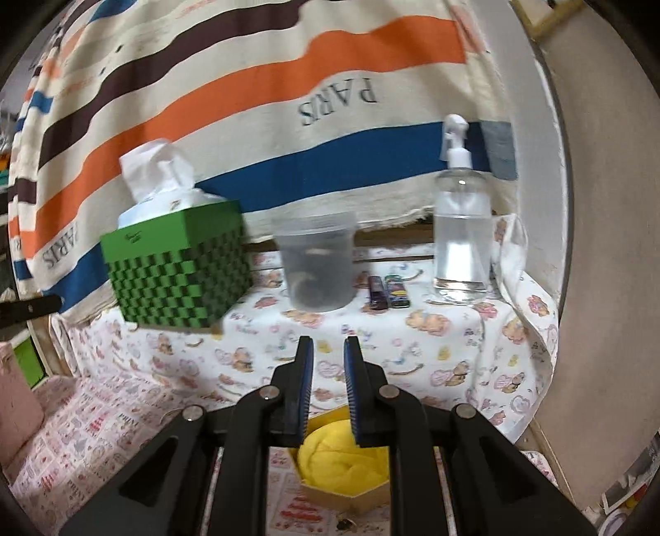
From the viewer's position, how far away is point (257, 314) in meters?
0.28

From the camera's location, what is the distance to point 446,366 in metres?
0.25

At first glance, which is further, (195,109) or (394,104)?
(195,109)

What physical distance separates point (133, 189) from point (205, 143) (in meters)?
0.14

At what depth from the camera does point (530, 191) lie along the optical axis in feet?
0.74

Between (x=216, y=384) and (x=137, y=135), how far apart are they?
410 millimetres

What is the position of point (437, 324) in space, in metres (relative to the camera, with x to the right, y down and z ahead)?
(0.111, 0.047, 0.236)

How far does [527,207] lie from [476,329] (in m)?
0.17

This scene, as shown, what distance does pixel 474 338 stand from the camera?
0.24 m

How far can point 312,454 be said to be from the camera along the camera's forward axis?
212mm

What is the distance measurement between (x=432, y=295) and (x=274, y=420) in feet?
0.81

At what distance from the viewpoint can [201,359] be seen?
29.9 centimetres

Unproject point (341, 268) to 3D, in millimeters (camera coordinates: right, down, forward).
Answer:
(14, -10, 270)

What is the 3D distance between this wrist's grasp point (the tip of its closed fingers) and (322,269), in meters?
0.14

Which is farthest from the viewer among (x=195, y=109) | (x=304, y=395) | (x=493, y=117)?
(x=195, y=109)

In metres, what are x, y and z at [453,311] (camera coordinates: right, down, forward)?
(0.129, 0.035, 0.237)

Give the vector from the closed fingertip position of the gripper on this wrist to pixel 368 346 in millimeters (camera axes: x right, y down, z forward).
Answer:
(40, 34, 122)

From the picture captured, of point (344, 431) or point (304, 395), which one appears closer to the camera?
point (304, 395)

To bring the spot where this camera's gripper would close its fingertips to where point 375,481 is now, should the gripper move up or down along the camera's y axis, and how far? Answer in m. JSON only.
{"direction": "down", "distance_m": 0.140}

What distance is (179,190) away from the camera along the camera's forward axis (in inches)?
10.12

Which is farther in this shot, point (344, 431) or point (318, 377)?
point (318, 377)

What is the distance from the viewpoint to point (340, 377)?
280 millimetres

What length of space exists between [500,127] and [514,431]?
39.8 cm

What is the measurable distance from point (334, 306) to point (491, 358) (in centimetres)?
18.6

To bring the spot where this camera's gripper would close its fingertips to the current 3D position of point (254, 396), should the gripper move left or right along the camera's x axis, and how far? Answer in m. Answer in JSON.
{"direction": "left", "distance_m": 0.025}

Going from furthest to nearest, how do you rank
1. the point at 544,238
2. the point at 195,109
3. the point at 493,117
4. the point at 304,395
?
the point at 195,109, the point at 544,238, the point at 493,117, the point at 304,395

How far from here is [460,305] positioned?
24.3cm
